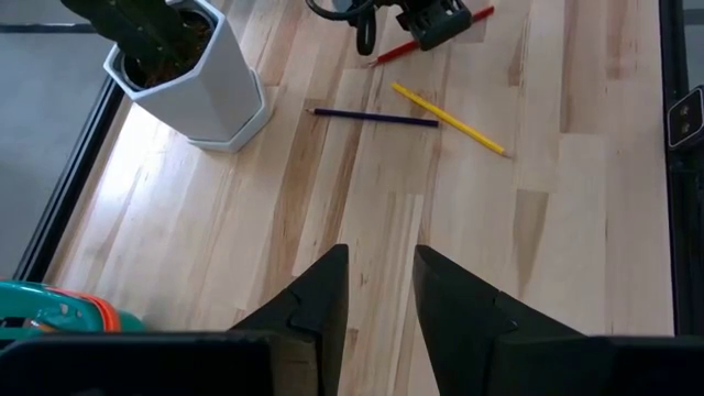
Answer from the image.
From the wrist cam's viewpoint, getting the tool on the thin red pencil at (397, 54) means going up.
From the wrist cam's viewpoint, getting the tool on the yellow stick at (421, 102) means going up.
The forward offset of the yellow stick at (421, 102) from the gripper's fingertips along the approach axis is 0.353 metres.
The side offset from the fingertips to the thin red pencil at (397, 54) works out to 0.045 metres to the right.
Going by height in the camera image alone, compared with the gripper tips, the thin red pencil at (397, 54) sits higher.
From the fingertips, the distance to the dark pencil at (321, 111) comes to 0.385 metres.
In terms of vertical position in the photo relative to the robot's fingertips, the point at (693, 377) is further down.
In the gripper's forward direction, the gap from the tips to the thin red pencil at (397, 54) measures 0.411 metres.
